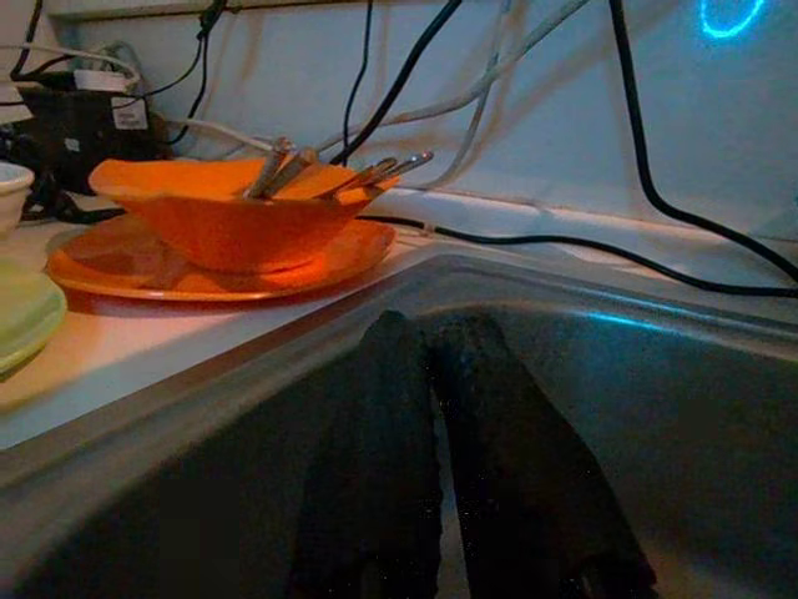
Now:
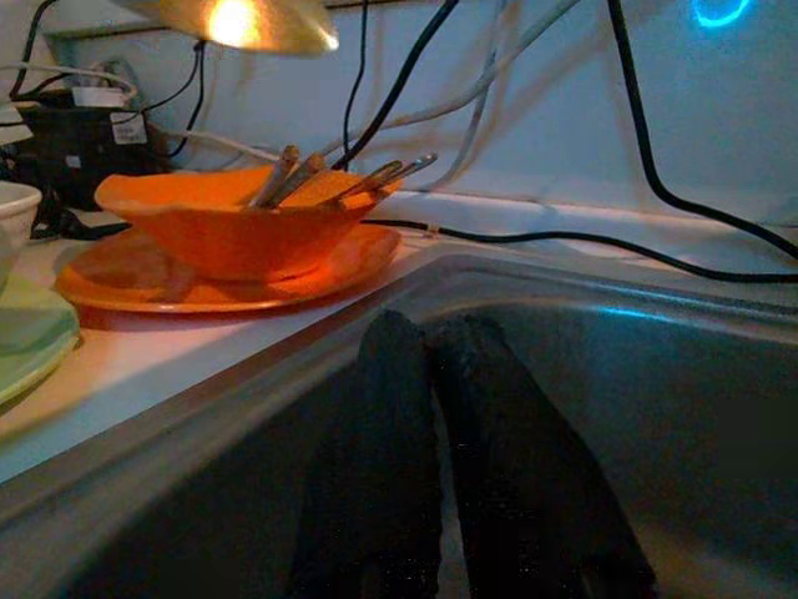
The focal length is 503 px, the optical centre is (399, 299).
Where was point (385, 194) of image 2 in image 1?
[381, 190]
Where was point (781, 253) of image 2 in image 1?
[774, 268]
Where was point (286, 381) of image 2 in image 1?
[272, 372]
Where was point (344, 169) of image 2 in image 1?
[343, 164]
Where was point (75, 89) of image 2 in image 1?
[77, 71]
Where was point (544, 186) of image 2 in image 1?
[542, 190]
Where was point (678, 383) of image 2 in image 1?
[666, 392]
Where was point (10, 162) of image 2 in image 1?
[9, 143]
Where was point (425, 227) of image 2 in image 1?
[422, 226]
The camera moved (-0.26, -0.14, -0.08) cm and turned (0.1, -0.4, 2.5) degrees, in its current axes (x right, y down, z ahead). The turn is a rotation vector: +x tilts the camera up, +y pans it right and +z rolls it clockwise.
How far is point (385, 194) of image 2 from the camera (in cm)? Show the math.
Match in image 1: (381, 190)
Lens distortion: small
Corrected for the turn = (381, 190) rotated by (-0.1, 0.4, -2.5) degrees = (380, 192)
Parallax in x = 380 - 385 = -5 px, too small to triangulate
Depth ≈ 31.7 cm
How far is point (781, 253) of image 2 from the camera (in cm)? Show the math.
Match in image 1: (774, 268)
Lens distortion: small
Corrected for the turn = (774, 268) rotated by (-0.1, 0.4, -2.5) degrees = (778, 252)
Parallax in x = 778 - 781 = -3 px, too small to triangulate
Depth ≈ 33.4 cm
